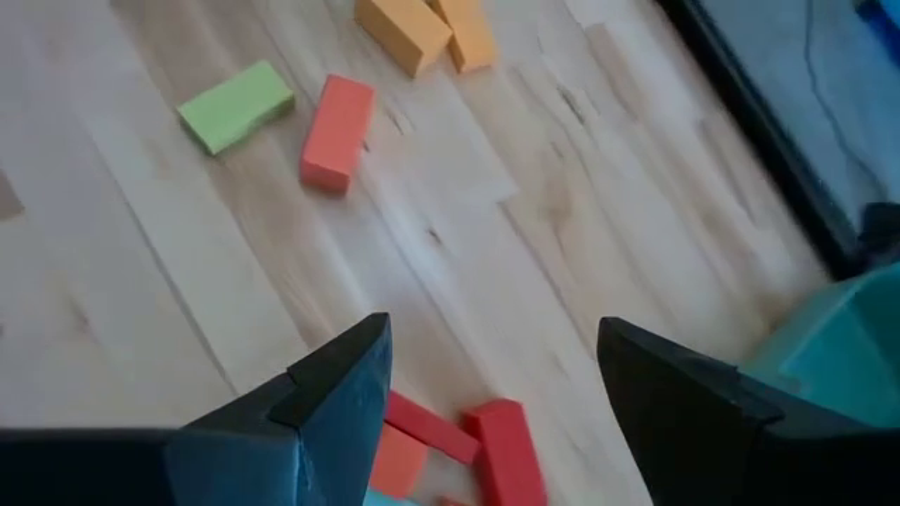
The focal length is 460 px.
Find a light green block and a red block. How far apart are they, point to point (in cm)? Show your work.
Light green block: at (235, 106), depth ~ 26.8 cm
Red block: at (508, 470), depth ~ 25.2 cm
Gap in the image plane ~ 26.1 cm
Depth gap = 26.8 - 25.2 = 1.6 cm
Total distance = sqrt(gap in the image plane**2 + depth gap**2) = sqrt(26.1**2 + 1.6**2) = 26.1 cm
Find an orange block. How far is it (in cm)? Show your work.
Position in the image: (329, 156)
Edge pixels: (319, 188), (355, 82)
Size in the image = sqrt((355 - 319)**2 + (188 - 82)**2) = 112 px
Physical size ~ 6.8 cm
Distance from the camera = focal length * physical size / size in the image = 460 * 6.8 / 112 = 27.9 cm
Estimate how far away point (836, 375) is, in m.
0.370
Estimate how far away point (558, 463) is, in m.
0.291
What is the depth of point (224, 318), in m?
0.255
